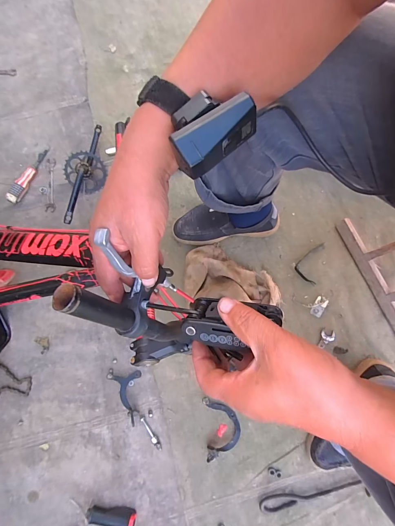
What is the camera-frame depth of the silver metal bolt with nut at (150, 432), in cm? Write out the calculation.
Edges: (140, 415), (160, 450)
True span parallel to the image plane ~ 9.1 cm
Apparent span = sqrt((160 - 140)**2 + (450 - 415)**2) = 40 px
Focal length ~ 280 px
Distance = focal length * true span / apparent span = 280 * 9.1 / 40 = 63.7 cm
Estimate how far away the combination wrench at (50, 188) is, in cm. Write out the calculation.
Edges: (52, 159), (50, 212)
True span parallel to the image plane ~ 15.0 cm
Apparent span = sqrt((52 - 50)**2 + (212 - 159)**2) = 53 px
Distance = focal length * true span / apparent span = 280 * 15.0 / 53 = 79.2 cm
